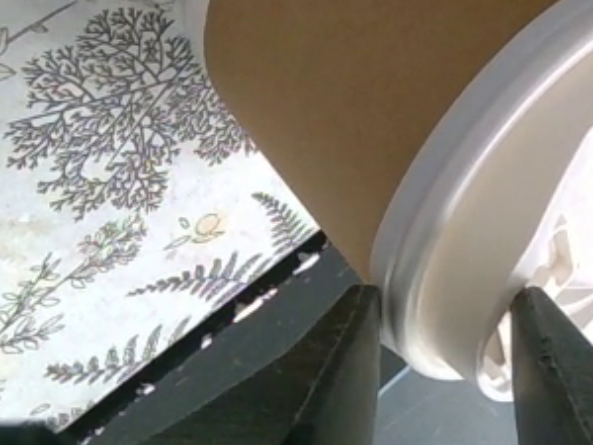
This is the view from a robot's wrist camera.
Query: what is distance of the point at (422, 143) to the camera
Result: 13cm.
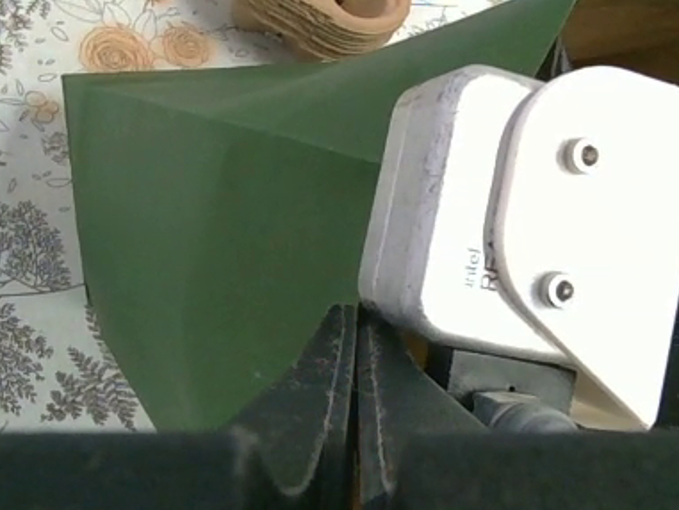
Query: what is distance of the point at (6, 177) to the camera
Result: 36cm.
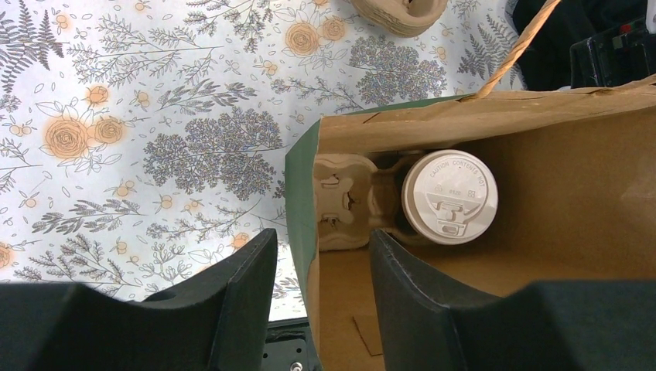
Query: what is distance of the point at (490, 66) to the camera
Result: 44cm.
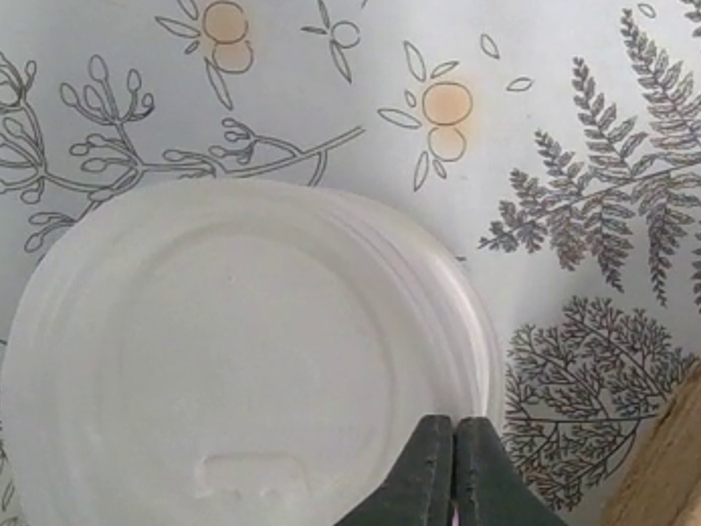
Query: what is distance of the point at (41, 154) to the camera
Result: 23cm.
